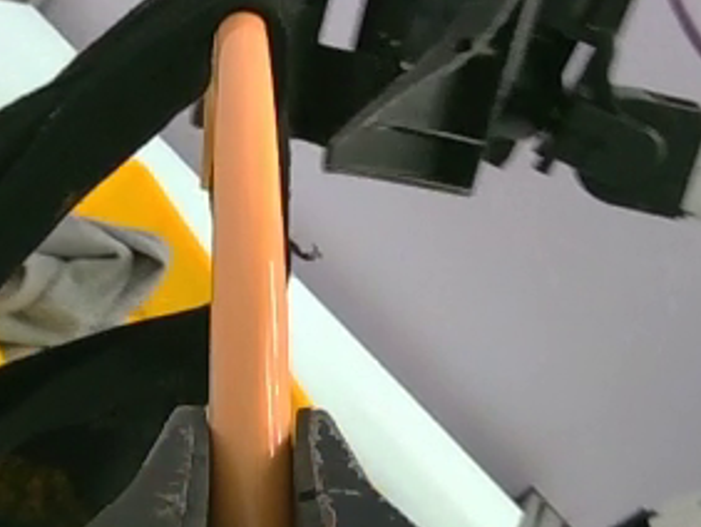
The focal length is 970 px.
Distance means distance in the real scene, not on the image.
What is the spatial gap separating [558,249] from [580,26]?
42.3cm

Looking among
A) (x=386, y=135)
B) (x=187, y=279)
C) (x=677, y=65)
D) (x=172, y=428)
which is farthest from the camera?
(x=677, y=65)

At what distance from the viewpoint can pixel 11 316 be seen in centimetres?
48.7

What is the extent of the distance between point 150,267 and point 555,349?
519 millimetres

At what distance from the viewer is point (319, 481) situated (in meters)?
0.109

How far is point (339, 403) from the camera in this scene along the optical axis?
804 millimetres

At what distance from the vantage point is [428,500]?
79.2 cm

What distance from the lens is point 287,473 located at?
0.123 m

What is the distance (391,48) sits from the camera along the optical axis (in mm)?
496

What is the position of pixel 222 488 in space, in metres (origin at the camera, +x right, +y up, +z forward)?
(-0.016, -0.028, 0.120)

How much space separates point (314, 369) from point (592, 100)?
1.277 feet

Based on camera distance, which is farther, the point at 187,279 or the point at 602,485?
the point at 602,485

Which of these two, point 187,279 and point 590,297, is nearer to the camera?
point 187,279

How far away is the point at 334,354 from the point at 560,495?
0.273 metres

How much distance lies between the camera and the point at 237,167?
6.55 inches

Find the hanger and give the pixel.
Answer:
[247,207]

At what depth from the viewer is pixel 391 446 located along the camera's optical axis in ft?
2.686

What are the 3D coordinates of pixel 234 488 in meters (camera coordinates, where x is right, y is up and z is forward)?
(-0.014, -0.028, 0.119)
